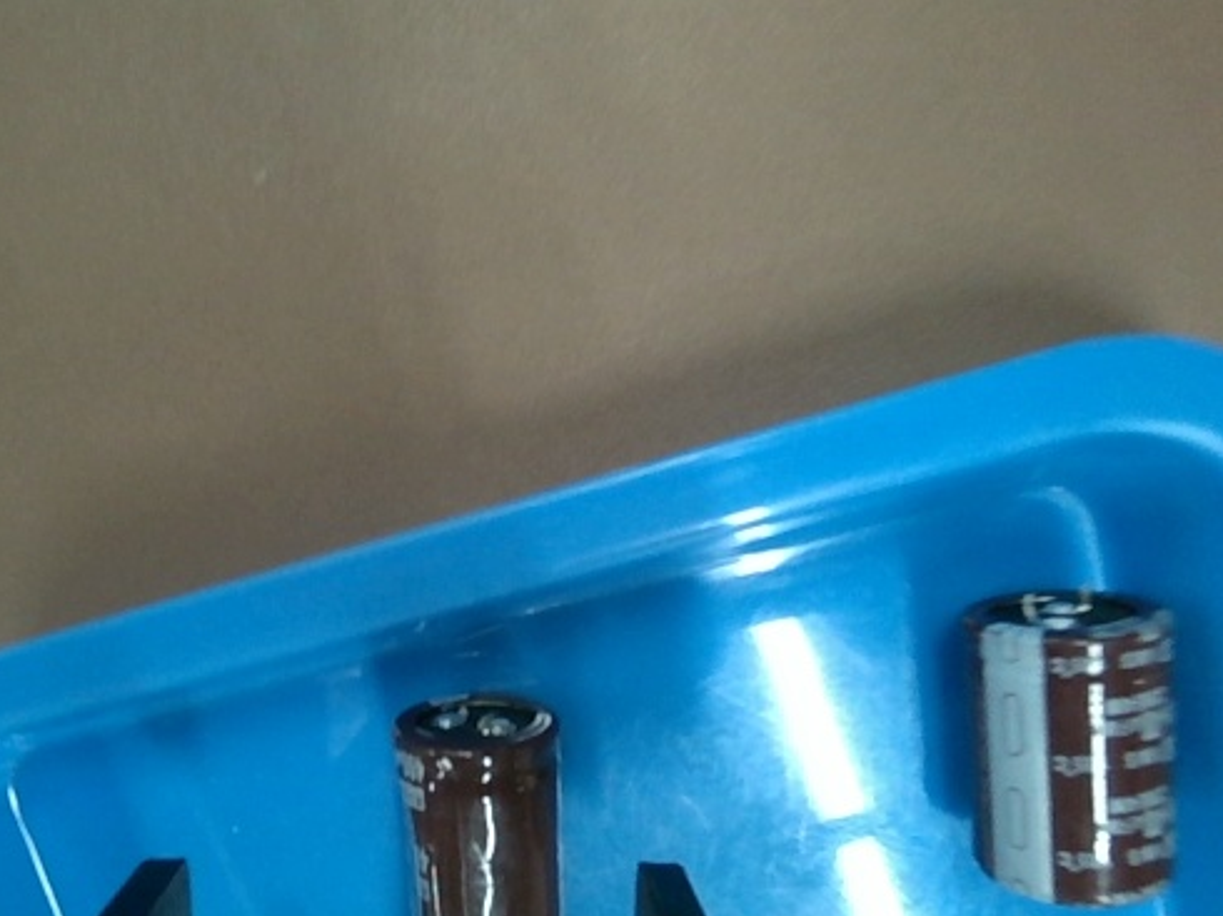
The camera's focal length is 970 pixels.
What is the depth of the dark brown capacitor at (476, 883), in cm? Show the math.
Actual span ≈ 2.5 cm
Opposite edges: (415, 886), (557, 881)
Span in pixels = sqrt((557 - 415)^2 + (886 - 881)^2) = 142 px
Distance from the camera = focal length * actual span / span in pixels = 970 * 2.5 / 142 = 17.1 cm
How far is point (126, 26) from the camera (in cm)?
17.1
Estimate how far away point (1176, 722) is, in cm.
16.7
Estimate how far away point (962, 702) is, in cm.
17.7
